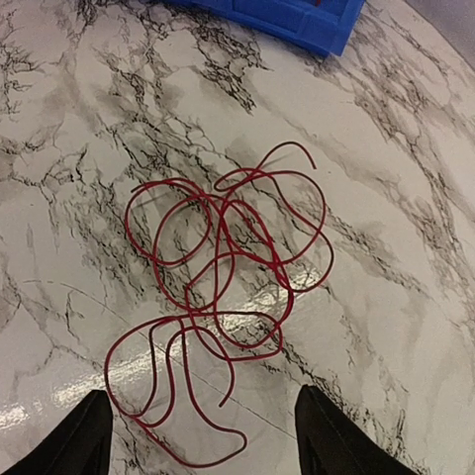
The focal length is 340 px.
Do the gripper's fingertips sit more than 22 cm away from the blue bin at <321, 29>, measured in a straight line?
yes
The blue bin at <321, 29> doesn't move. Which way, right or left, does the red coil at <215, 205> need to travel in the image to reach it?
right
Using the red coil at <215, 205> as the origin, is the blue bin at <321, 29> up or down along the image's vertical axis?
up
